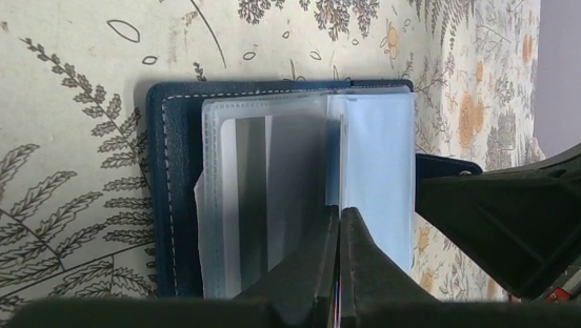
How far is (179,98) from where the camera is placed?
12.5 centimetres

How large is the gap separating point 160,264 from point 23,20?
65mm

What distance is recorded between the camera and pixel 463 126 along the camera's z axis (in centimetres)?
34.7

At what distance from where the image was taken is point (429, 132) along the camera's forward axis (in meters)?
0.286

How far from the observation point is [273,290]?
8.0 cm

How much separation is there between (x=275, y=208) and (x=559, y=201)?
14.6 cm

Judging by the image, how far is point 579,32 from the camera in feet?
2.109

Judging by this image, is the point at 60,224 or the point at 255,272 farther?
the point at 255,272

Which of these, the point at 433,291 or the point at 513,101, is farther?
the point at 513,101

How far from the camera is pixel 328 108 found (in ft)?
0.597

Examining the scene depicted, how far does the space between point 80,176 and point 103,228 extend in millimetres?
14

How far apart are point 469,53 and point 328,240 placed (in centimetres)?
29.5

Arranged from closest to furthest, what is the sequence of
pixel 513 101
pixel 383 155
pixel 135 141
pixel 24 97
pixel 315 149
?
pixel 24 97, pixel 135 141, pixel 315 149, pixel 383 155, pixel 513 101

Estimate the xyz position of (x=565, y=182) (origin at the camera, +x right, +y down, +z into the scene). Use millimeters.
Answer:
(134, 9, 204)

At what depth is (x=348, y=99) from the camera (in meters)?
0.186

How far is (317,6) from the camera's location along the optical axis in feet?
0.578

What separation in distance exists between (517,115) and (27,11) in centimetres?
55.8

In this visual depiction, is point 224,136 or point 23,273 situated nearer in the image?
point 23,273

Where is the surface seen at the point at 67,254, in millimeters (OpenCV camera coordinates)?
(-49, 20, 107)

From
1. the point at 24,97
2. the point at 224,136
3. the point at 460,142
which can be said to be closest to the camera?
the point at 24,97

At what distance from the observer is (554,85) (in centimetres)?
66.6

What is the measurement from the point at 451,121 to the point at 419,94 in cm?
6.6

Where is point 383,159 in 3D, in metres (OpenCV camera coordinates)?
(0.043, -0.002, 0.206)
